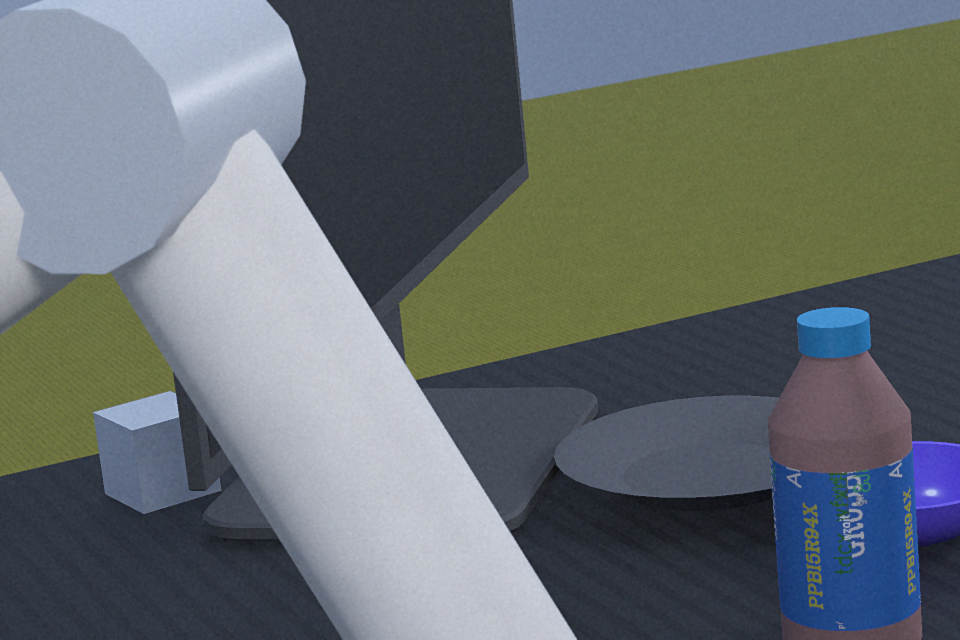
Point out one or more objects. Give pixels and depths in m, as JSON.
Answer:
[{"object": "cube", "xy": [145, 454], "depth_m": 1.316}, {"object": "plate", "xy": [677, 453], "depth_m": 1.320}]

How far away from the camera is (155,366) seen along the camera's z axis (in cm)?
430.9

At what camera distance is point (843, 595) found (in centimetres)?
104.5

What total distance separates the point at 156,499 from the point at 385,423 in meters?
0.66

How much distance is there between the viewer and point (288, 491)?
2.251 feet

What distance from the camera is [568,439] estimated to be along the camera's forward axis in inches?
51.70

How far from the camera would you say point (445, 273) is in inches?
186.16

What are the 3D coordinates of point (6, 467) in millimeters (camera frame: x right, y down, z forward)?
(-728, 227, 3849)

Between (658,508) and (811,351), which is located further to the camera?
(658,508)

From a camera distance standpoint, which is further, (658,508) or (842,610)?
(658,508)

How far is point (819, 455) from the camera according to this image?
103.0cm

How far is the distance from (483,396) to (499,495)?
0.554 ft

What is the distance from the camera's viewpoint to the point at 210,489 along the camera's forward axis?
1.34 metres

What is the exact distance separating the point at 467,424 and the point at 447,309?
3.10 m

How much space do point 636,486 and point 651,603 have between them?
14.7 cm

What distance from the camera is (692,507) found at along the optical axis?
48.89 inches

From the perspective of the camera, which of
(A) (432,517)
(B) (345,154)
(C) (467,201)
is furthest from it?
(C) (467,201)

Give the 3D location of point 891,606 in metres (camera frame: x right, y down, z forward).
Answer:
(0.173, 0.120, 1.049)
